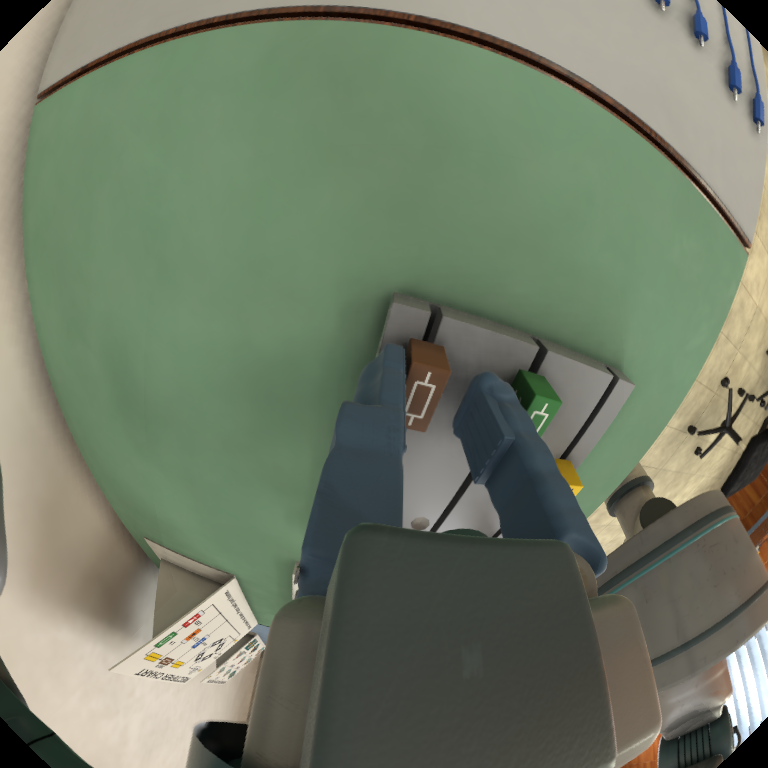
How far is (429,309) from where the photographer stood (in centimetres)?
14.5

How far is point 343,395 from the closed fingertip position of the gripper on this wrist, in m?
0.056

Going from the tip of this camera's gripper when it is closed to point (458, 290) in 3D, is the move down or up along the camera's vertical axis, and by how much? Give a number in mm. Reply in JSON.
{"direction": "up", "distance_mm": 46}

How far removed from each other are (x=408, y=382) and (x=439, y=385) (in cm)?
1.4

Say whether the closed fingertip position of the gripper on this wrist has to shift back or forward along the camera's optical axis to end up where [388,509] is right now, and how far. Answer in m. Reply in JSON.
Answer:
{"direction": "back", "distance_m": 0.087}

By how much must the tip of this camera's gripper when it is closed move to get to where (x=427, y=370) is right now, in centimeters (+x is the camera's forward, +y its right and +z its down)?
(-2.2, 1.1, -0.2)

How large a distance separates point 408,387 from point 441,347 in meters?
0.030

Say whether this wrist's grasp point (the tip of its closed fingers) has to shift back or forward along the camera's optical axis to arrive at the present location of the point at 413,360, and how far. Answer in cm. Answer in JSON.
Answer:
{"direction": "back", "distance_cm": 2.3}

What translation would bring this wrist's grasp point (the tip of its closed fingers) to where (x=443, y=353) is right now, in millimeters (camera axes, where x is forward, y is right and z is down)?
(-8, 21, -10)

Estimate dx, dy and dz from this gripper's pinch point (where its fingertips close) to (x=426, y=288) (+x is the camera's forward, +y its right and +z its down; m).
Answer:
(0.005, 0.015, -0.046)

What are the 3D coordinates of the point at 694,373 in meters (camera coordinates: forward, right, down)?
(0.166, 0.267, -0.009)

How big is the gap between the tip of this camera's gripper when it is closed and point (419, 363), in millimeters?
25

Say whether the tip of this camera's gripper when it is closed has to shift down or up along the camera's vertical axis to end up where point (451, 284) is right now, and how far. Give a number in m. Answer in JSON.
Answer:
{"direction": "up", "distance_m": 0.048}

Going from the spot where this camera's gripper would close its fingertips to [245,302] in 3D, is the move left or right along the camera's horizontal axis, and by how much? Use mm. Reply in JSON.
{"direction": "left", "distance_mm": 88}

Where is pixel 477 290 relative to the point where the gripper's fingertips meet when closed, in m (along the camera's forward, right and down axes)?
(0.003, 0.043, -0.046)

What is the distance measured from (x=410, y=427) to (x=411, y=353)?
0.036m

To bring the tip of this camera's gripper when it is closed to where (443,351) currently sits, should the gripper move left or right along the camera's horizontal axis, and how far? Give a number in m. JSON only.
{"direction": "right", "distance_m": 0.022}

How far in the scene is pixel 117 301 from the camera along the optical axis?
162mm

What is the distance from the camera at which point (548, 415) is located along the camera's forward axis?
0.138 meters

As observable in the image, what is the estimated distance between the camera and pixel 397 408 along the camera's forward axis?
3.91 inches
